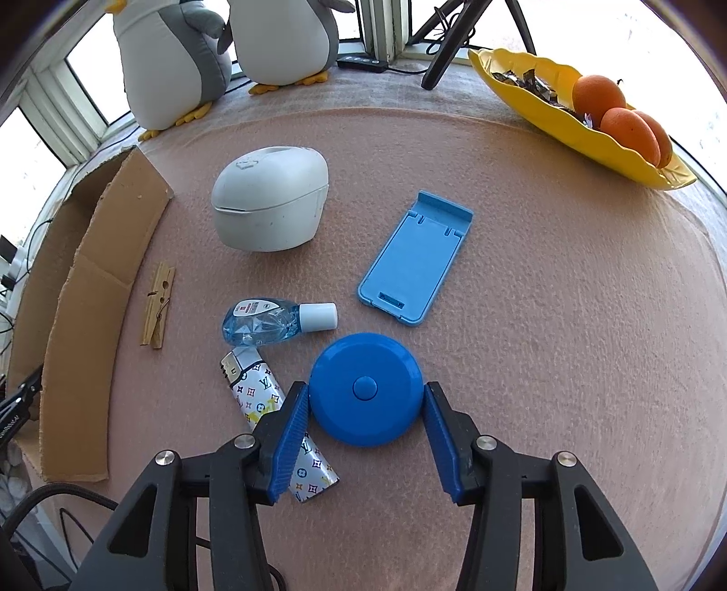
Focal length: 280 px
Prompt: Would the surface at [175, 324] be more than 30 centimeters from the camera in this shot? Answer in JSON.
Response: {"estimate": false}

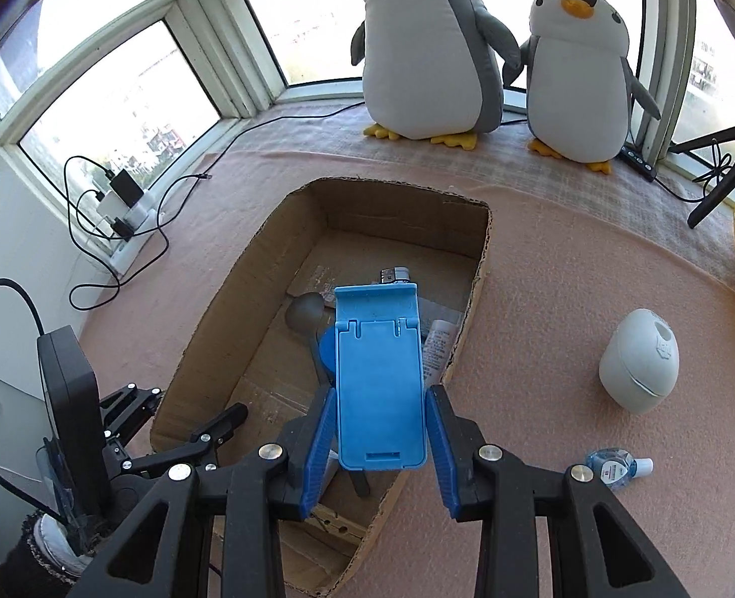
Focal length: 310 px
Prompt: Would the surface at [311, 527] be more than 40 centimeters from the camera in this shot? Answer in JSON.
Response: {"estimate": false}

